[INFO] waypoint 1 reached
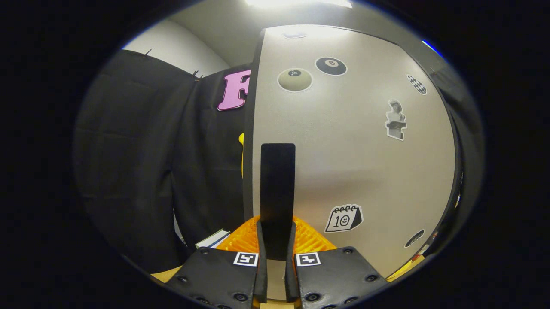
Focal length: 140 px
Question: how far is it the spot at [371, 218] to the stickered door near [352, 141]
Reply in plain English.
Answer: Measured point to point, the spot at [371, 218] and the stickered door near [352, 141] are 4.4 inches apart.

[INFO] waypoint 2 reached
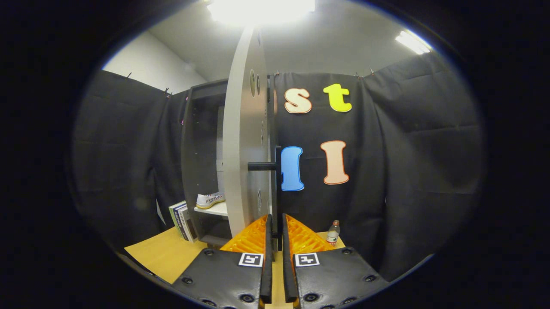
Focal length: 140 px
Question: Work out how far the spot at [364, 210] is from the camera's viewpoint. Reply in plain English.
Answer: In this image, the depth of the spot at [364, 210] is roughly 28.2 inches.

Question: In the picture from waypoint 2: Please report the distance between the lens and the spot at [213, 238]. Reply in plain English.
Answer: The camera depth at the spot at [213, 238] is 20.3 inches.

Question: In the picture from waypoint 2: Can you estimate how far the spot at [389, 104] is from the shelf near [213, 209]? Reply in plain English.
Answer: The distance from the shelf near [213, 209] to the spot at [389, 104] is 45.4 inches.

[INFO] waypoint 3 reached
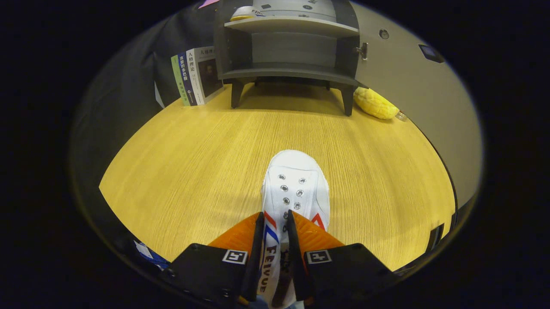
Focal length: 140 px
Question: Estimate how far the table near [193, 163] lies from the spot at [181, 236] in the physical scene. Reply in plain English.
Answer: A straight line from the spot at [181, 236] to the table near [193, 163] would be 5.7 inches long.

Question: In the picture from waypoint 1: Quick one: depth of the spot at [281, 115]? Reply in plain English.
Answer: Seen from the camera, the spot at [281, 115] lies at a depth of 6.0 inches.

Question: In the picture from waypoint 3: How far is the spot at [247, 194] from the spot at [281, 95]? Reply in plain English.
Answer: The estimated distance from the spot at [281, 95] to the spot at [247, 194] is 14.3 inches.

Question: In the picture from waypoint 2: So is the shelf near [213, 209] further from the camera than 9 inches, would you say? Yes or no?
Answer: Yes.

